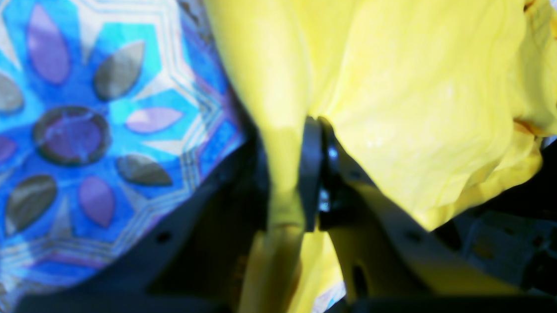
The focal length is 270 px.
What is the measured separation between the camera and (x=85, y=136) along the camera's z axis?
83 millimetres

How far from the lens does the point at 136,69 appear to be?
0.276 feet

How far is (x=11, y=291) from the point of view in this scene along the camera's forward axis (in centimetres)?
8.4

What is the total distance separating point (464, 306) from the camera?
3.8 cm

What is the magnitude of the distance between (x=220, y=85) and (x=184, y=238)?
0.190 ft

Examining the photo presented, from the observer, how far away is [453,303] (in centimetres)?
3.9

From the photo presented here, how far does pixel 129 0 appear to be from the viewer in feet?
0.256

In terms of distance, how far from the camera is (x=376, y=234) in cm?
6.8

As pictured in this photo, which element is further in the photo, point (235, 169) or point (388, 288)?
point (235, 169)

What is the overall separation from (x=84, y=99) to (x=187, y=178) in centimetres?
4.0

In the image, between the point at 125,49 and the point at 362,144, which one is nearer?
the point at 125,49

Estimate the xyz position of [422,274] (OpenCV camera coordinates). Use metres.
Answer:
(0.029, 0.024, 0.053)

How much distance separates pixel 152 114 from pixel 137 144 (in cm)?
1.1

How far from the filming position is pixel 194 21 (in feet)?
0.288

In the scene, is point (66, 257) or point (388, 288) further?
point (66, 257)

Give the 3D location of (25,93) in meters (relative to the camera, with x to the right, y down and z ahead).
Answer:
(-0.065, -0.016, 0.072)

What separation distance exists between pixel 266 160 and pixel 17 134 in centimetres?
6.9

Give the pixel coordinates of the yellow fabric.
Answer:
(419, 95)
